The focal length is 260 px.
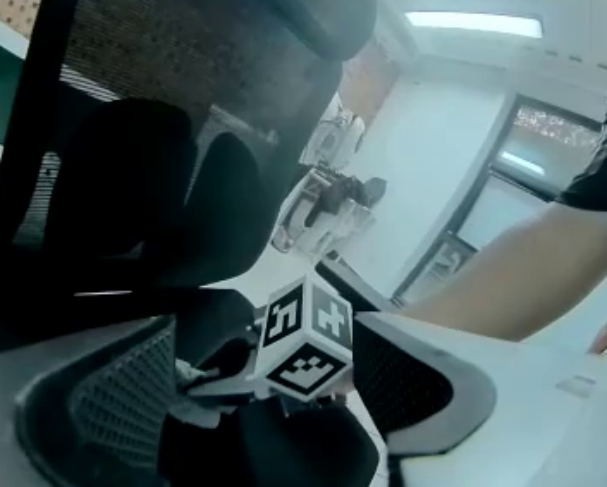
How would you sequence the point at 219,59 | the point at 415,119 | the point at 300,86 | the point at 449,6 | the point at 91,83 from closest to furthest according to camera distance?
the point at 91,83 → the point at 219,59 → the point at 300,86 → the point at 449,6 → the point at 415,119

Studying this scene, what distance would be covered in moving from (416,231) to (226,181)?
250.9 centimetres

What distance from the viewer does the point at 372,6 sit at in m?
0.328

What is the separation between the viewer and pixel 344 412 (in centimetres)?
43.2

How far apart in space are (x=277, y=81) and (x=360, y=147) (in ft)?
9.903

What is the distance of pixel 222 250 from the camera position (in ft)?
1.566

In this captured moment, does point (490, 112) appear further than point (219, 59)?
Yes

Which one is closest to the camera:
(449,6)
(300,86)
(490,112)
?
(300,86)

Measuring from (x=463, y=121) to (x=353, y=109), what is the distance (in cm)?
125.4

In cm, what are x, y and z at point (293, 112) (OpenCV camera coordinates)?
(-1.5, -23.5, 42.9)

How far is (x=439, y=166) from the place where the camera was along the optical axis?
2.485 meters

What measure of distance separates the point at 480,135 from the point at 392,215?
121.9 cm

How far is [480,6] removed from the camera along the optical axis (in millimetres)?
1516

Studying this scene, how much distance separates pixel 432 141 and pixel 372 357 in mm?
3007

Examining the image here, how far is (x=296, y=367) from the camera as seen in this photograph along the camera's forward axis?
0.719 feet

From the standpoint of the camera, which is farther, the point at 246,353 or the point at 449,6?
the point at 449,6

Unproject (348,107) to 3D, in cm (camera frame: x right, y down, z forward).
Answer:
(56.9, -159.0, 281.6)

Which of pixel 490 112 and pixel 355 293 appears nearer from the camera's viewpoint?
pixel 355 293

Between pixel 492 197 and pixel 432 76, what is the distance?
1.560 m

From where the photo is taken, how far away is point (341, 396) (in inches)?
11.54

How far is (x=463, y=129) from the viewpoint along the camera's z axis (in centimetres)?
234.4

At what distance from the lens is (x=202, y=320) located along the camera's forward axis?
17.57 inches

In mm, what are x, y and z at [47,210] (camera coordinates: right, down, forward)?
(-296, -25, 217)
